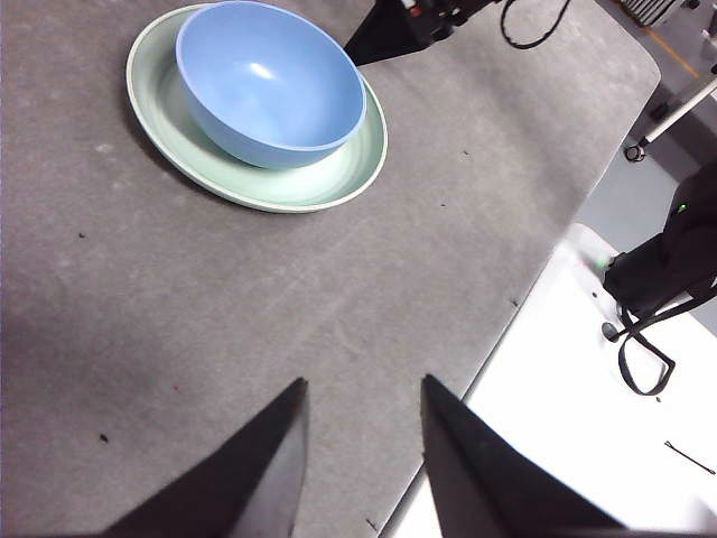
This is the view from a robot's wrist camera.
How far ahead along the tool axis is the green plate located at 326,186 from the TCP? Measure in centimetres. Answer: 29.6 centimetres ahead.
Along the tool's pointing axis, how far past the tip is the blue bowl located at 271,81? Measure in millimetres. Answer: I'd say 344 millimetres.
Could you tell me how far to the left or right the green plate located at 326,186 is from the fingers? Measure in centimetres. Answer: 3.3 centimetres to the left, more or less.
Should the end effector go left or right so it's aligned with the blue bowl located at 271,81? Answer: My answer: left.
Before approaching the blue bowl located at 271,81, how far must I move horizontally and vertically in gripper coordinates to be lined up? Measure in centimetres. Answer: Shift 8.0 centimetres to the left and 6.9 centimetres up.
